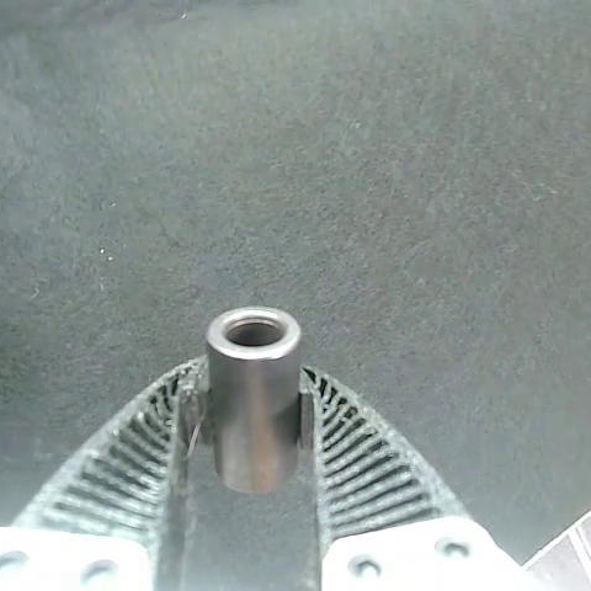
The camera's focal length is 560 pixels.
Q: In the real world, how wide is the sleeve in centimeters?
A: 2.0 cm
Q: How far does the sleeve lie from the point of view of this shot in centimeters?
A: 10.9 cm
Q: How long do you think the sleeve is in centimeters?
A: 4.1 cm
